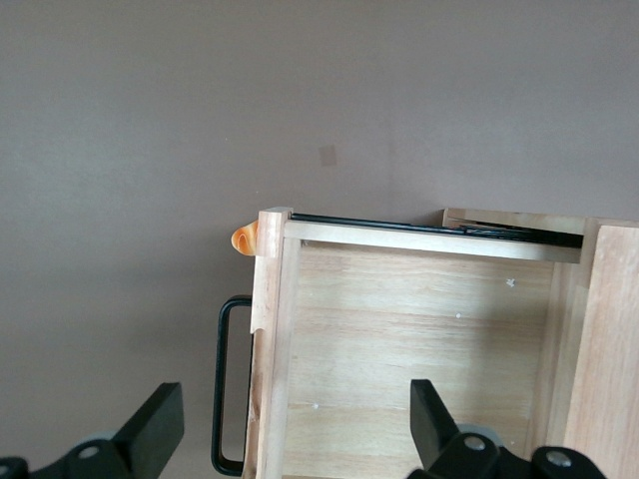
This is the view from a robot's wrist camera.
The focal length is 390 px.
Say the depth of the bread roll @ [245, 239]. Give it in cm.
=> 55.9cm.
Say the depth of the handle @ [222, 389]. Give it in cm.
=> 34.5cm.
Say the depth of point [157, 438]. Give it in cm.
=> 12.4cm.
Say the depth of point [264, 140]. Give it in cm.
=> 57.3cm.
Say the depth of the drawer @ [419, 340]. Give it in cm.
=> 39.8cm.
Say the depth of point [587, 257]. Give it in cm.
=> 27.6cm.
